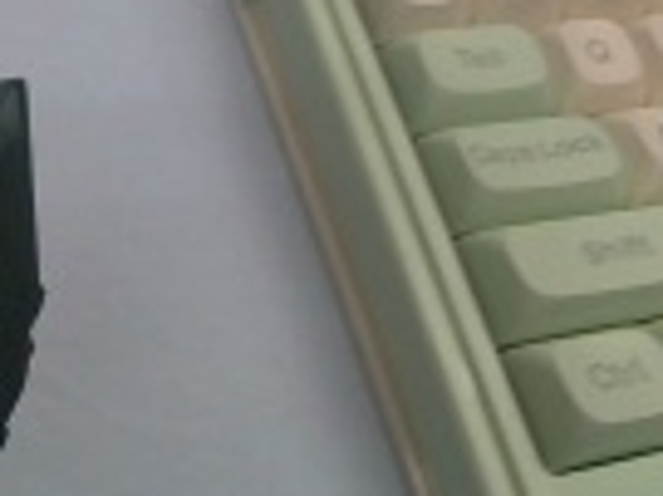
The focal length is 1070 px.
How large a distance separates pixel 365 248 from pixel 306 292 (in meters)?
0.02

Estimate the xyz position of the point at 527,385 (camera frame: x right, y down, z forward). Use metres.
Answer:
(0.027, 0.019, 0.154)

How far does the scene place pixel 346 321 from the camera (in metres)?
0.18

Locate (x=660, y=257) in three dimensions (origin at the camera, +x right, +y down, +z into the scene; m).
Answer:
(0.049, 0.001, 0.165)

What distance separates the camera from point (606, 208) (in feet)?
0.57

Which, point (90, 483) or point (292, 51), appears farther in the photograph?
point (292, 51)

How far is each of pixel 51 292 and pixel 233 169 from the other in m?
0.04

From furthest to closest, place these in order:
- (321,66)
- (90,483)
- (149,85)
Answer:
(149,85) → (321,66) → (90,483)

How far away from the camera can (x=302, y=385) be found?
0.569ft

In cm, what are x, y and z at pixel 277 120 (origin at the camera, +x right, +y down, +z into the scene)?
(-1.0, -2.4, 19.9)

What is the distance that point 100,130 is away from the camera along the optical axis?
0.628 feet

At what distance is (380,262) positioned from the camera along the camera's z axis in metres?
0.17

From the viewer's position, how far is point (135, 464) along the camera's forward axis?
0.522ft

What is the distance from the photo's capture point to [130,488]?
157mm

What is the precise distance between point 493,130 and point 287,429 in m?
0.06

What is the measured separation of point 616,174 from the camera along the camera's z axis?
0.17 m

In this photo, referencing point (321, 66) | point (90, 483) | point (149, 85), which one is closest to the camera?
point (90, 483)

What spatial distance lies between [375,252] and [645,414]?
46 millimetres

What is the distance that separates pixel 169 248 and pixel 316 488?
0.05 metres

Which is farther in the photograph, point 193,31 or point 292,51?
point 193,31

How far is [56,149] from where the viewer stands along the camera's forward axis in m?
0.19

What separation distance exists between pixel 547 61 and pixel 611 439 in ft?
0.22

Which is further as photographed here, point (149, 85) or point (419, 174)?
point (149, 85)
